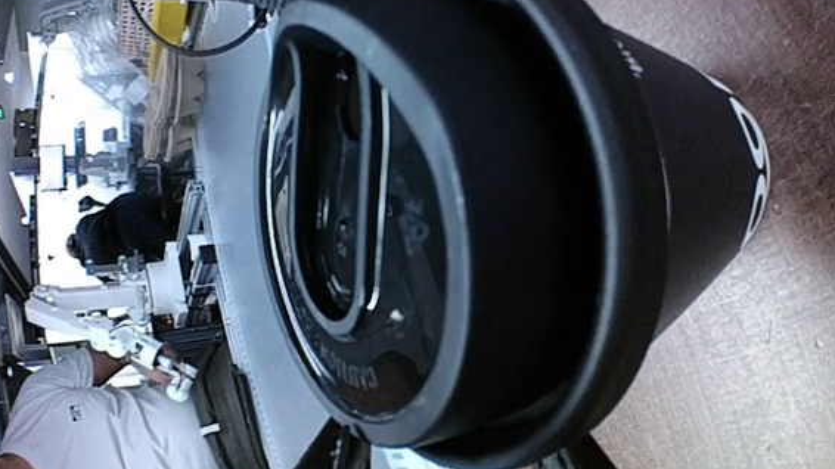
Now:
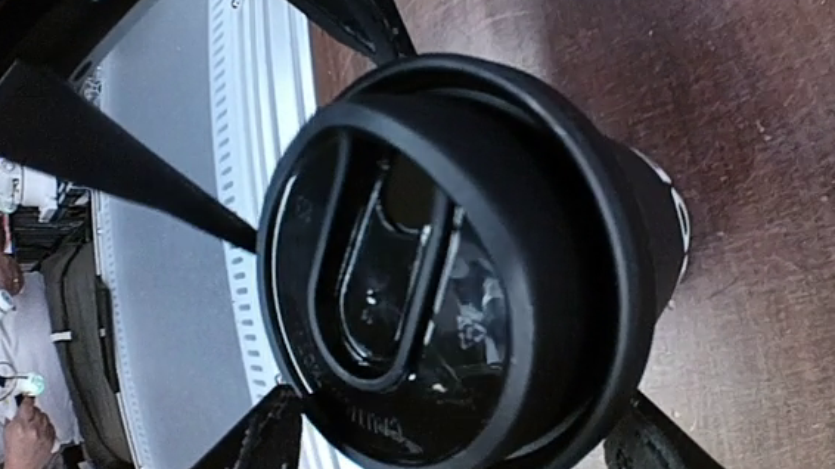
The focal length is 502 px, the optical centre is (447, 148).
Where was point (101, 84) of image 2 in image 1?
[204, 183]
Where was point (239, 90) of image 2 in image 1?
hidden
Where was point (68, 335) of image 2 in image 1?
[217, 427]
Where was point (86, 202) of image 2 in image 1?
[214, 300]
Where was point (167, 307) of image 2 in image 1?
[295, 374]
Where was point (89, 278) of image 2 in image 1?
[228, 369]
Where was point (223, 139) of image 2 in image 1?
hidden
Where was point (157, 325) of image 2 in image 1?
[290, 394]
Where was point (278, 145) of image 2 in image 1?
hidden
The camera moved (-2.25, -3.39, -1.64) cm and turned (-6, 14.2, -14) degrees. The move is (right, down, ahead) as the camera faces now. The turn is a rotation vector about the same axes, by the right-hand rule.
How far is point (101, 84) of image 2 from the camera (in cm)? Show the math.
Same point in image 1: (204, 183)
Lens distortion: too large to triangulate
Depth by eye ≈ 61.7 cm
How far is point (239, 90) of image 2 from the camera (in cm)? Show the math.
Same point in image 1: hidden, so can't triangulate
Depth by eye ≈ 34.2 cm
